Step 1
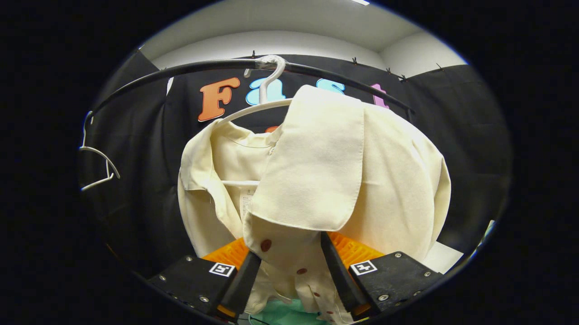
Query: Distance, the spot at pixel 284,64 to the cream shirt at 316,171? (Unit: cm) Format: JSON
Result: {"answer_cm": 16.5}
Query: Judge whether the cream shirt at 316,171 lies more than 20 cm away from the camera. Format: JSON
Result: {"answer": false}
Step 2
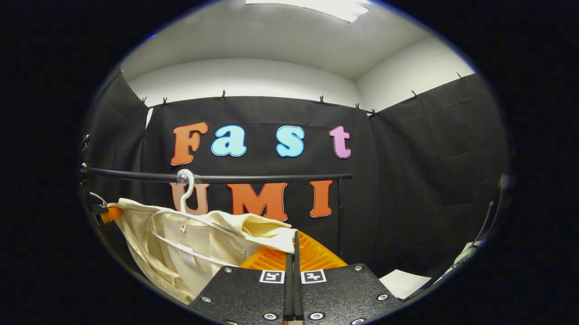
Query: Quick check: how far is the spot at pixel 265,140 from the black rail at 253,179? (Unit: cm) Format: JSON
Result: {"answer_cm": 70.0}
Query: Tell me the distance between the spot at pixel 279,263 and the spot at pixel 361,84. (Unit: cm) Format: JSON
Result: {"answer_cm": 272.1}
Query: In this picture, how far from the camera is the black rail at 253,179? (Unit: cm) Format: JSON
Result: {"answer_cm": 30.7}
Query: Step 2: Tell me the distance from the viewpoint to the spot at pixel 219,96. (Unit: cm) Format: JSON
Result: {"answer_cm": 98.1}
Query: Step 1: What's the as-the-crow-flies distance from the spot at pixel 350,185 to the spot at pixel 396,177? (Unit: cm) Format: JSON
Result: {"answer_cm": 4.0}
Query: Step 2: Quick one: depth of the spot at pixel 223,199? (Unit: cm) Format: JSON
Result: {"answer_cm": 83.9}
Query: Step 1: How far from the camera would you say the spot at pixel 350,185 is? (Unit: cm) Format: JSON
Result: {"answer_cm": 10.2}
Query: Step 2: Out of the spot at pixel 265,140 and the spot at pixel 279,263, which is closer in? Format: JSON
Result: {"answer": "spot at pixel 279,263"}
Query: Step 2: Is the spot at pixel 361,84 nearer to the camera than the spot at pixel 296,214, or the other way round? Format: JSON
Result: {"answer": "spot at pixel 296,214"}
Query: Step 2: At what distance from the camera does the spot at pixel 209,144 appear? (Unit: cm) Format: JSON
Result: {"answer_cm": 86.2}
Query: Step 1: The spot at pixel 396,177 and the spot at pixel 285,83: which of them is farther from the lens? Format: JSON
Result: {"answer": "spot at pixel 285,83"}
